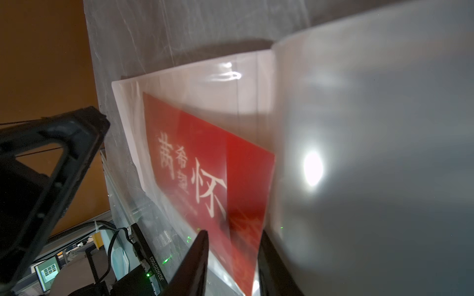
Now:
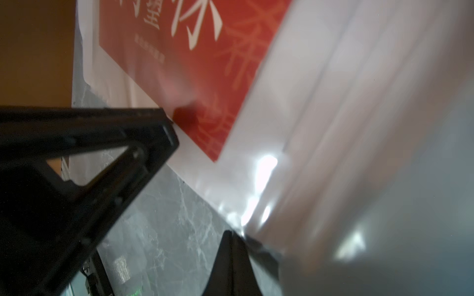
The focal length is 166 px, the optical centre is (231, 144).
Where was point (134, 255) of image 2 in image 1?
[162, 226]
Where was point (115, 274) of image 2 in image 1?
[152, 241]
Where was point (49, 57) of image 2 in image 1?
[74, 69]
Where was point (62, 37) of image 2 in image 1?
[81, 49]
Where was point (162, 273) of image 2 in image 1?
[182, 238]
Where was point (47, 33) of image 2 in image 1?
[69, 48]
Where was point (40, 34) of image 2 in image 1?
[64, 51]
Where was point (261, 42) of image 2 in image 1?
moved
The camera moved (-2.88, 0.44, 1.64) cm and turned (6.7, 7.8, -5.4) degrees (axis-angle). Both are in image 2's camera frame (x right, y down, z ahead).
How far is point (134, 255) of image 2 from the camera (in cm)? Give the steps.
In image 1: (162, 226)
Lens distortion: small, but non-square pixels can throw off triangulation
Estimated depth ≈ 19.1 cm
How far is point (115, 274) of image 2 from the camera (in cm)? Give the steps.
In image 1: (152, 241)
Lens distortion: small, but non-square pixels can throw off triangulation
Estimated depth ≈ 23.7 cm
